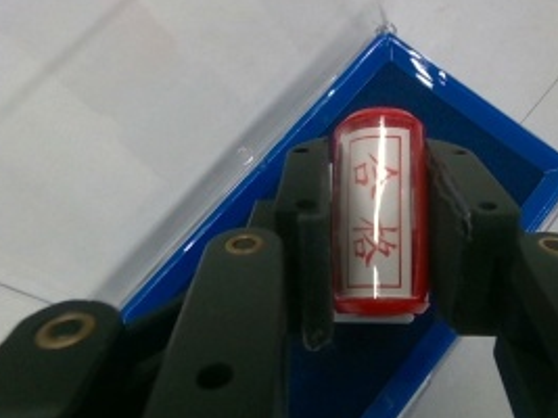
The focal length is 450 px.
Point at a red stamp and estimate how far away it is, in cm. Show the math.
Pixel: (379, 216)
Edges: (379, 107), (379, 318)
Span in the image = 318 - 107 = 211 px
Actual span ~ 4.8 cm
Distance = focal length * actual span / span in the image = 450 * 4.8 / 211 = 10.2 cm
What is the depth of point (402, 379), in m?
0.132
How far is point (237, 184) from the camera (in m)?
0.145
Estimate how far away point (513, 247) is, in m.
0.083
